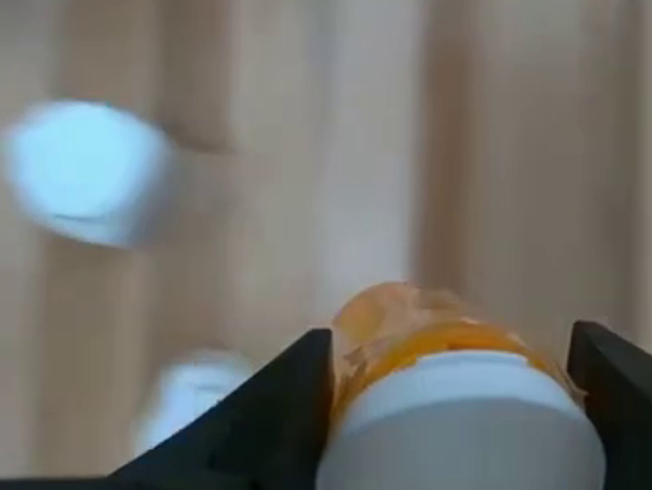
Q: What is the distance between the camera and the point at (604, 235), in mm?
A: 322
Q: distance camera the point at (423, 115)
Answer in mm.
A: 310
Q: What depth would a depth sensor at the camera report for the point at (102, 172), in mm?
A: 205
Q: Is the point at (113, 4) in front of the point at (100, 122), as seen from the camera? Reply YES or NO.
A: NO
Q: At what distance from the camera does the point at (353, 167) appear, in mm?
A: 304
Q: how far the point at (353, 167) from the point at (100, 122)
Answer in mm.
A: 132
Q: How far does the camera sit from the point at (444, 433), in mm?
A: 77
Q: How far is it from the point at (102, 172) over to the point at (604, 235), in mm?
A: 257
